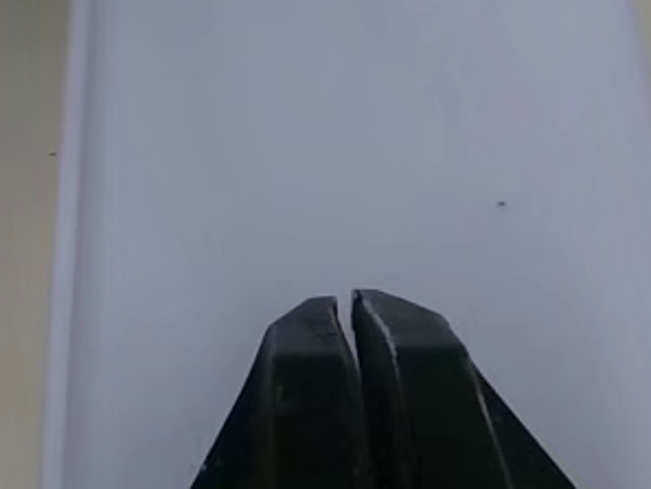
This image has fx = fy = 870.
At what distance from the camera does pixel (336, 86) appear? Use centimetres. ~12.7 cm.
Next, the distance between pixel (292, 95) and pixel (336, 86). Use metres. ~0.007 m.
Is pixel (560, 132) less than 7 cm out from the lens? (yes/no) No.
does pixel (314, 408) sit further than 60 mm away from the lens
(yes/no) Yes.
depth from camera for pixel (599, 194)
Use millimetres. ~130 mm.
